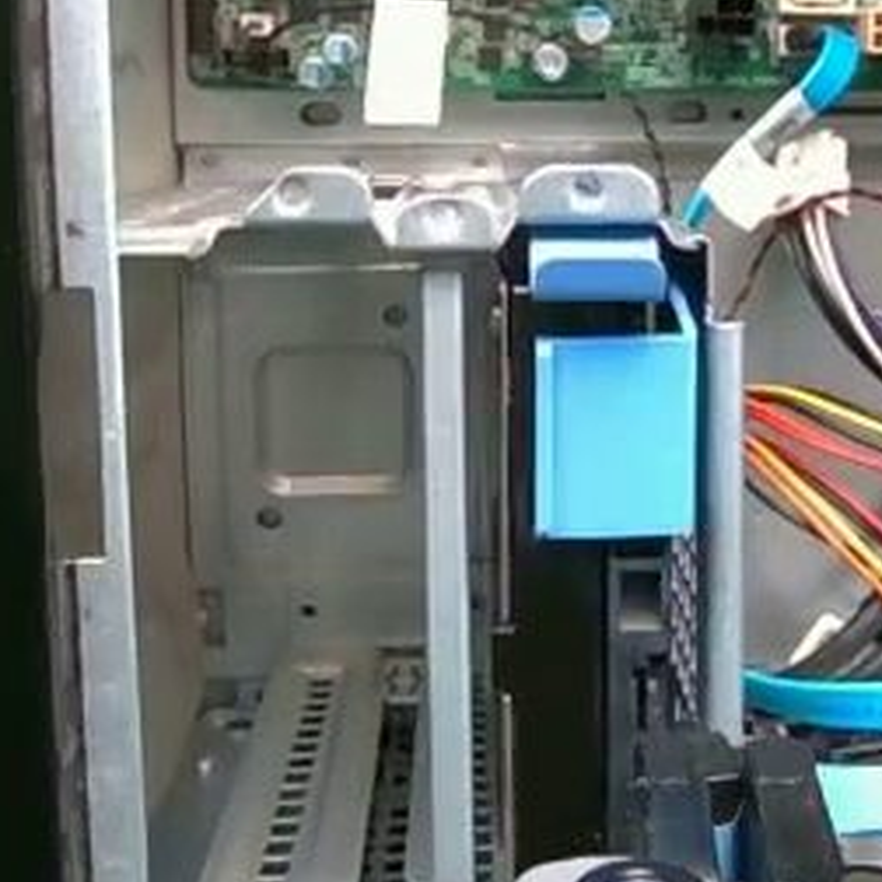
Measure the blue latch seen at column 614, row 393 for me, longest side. Looks like 4 cm.
